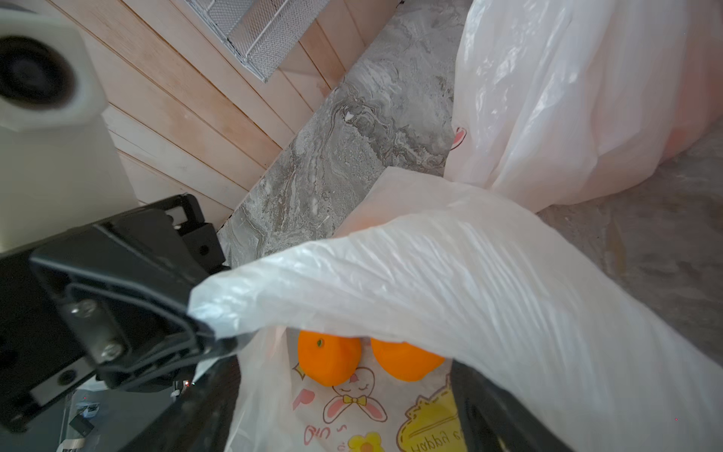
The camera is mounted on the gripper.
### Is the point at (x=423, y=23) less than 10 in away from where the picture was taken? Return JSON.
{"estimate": false}

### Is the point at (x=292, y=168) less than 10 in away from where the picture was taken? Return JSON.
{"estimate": false}

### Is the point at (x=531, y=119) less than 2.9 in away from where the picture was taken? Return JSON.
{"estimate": false}

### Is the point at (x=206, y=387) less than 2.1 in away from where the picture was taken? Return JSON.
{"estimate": false}

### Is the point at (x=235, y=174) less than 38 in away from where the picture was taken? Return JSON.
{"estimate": true}

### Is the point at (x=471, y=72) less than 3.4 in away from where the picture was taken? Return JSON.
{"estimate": false}

